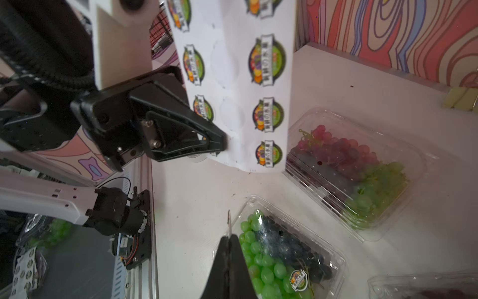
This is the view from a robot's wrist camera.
The physical width of the small sticker located at (268, 114) comes out to two centimetres.
